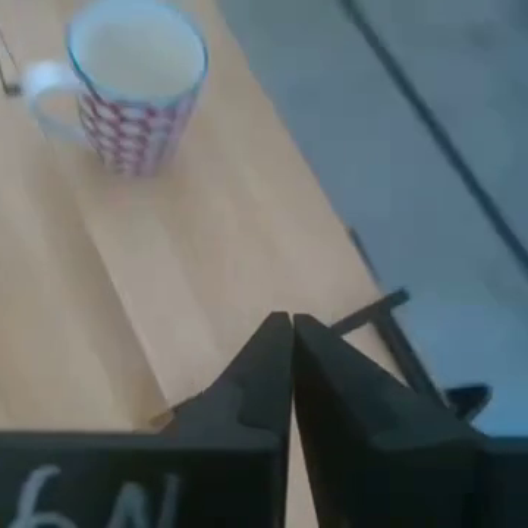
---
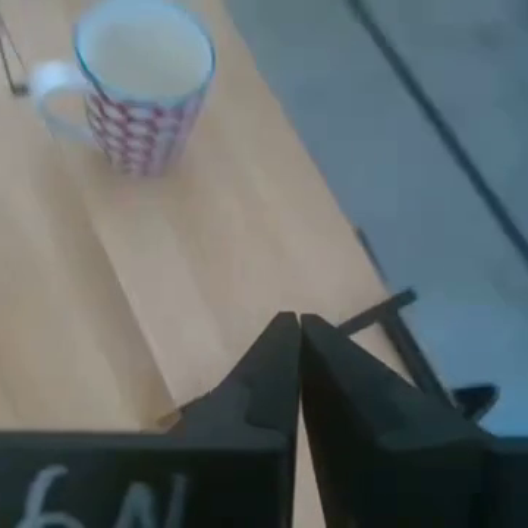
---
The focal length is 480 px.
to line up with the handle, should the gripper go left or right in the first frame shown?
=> left
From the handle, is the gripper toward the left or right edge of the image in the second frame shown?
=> right
